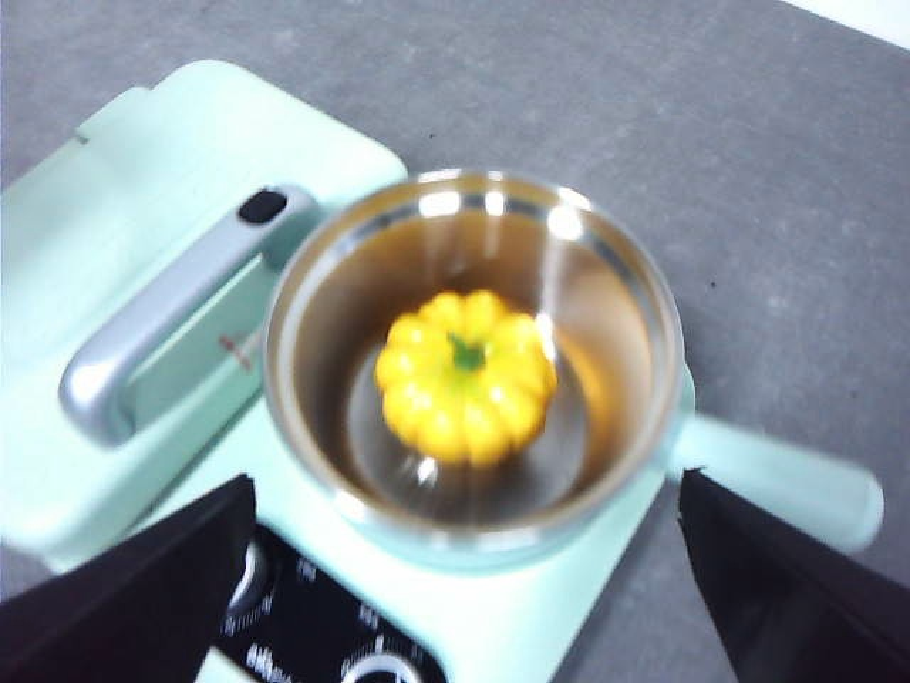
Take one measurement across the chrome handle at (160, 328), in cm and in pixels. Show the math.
True size: about 13.0 cm
Edge pixels: (77, 423), (289, 185)
Apparent size = sqrt((289 - 77)^2 + (423 - 185)^2) = 319 px
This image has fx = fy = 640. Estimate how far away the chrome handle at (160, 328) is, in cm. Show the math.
Depth = focal length * true size / apparent size = 640 * 13.0 / 319 = 26.1 cm
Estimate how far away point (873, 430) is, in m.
0.372
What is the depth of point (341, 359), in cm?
27.6
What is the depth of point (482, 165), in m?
0.462
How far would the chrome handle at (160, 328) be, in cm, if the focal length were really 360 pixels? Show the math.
Depth = focal length * true size / apparent size = 360 * 13.0 / 319 = 14.7 cm
